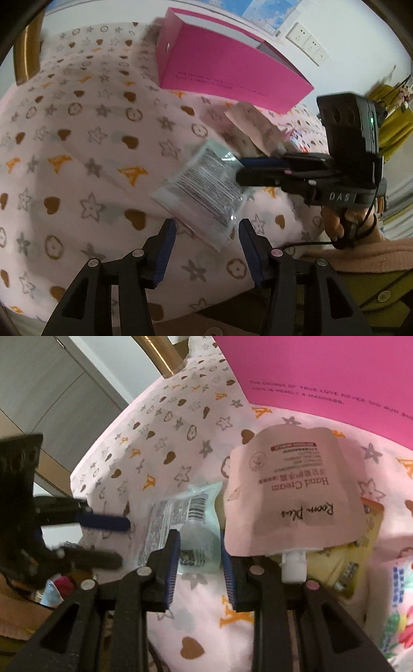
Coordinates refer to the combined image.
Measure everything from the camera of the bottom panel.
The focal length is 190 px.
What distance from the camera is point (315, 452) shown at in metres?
0.08

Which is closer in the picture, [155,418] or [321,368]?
[321,368]

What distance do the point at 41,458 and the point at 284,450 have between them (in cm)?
147.8

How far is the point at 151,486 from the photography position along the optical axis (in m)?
0.19

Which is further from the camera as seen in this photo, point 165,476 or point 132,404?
point 132,404

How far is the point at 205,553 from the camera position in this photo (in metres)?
0.12

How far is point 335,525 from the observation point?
0.07m

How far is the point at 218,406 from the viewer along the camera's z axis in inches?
8.19

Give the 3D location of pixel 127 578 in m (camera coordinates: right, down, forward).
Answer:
(-0.035, 0.034, 0.075)

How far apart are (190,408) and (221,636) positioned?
0.26 meters

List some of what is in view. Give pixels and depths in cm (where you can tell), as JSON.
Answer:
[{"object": "yellow packet", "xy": [356, 559]}, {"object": "hand-cream pouch", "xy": [292, 492], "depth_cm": 8.2}]

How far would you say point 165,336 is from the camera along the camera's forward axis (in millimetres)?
302

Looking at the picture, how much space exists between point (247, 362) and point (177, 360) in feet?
1.10

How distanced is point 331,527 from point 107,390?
58.99 inches

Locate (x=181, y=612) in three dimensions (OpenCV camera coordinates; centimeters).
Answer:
(-1.6, 7.5, 11.3)

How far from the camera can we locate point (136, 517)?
0.18 metres

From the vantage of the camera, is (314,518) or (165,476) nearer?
(314,518)

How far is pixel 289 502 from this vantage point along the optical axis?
0.266 ft
